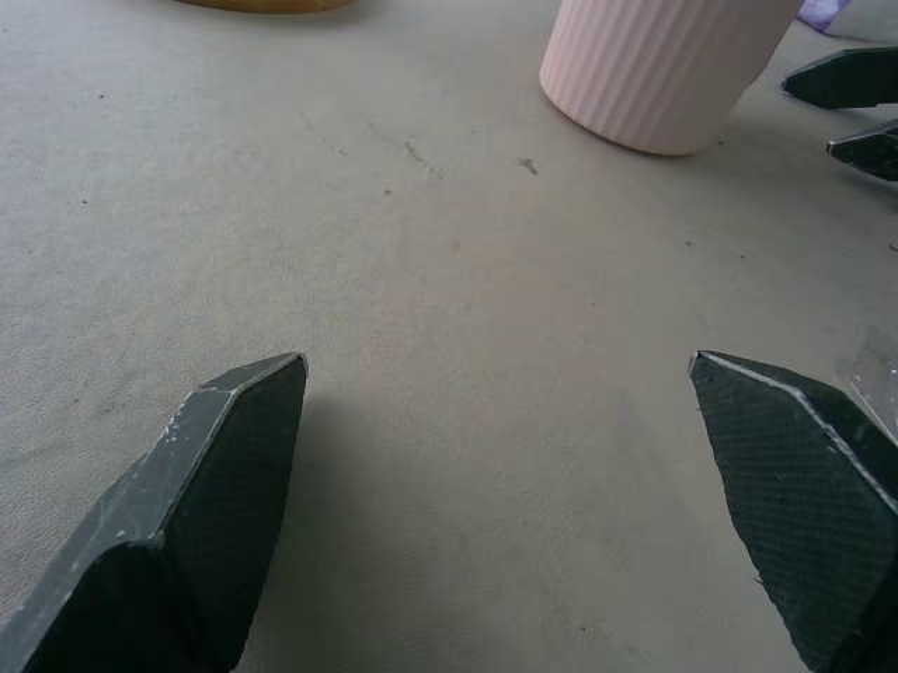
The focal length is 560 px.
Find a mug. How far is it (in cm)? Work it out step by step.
Location: (657, 62)
Edges: (539, 77), (756, 77)
Apparent span = 756 − 539 = 217 px
Real span ≈ 7.8 cm
Depth = focal length × real span / apparent span = 560 × 7.8 / 217 = 20.1 cm
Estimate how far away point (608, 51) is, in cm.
18.9
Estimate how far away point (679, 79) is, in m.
0.187
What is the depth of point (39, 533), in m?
0.081
